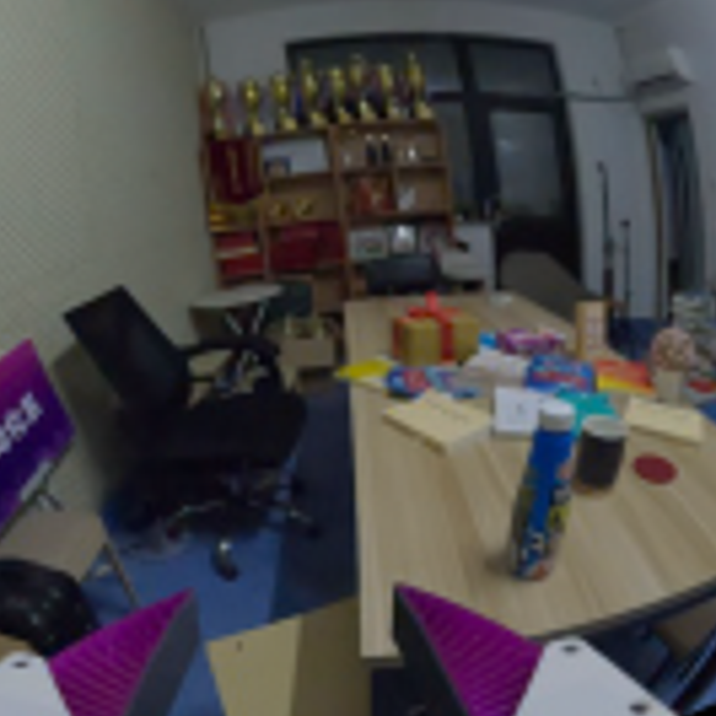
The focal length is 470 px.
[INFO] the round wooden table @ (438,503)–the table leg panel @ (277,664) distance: 17.1 in
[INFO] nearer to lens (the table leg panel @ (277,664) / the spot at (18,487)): the table leg panel @ (277,664)
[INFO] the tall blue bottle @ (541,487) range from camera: 18.5 in
